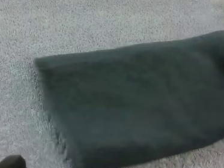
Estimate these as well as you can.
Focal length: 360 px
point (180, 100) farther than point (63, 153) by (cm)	6.4
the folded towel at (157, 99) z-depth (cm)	37.2
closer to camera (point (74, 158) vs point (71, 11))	point (74, 158)
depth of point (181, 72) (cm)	39.7
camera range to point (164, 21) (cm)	42.3
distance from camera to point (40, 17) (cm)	38.0
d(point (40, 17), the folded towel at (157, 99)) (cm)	14.7
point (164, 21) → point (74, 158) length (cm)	19.7
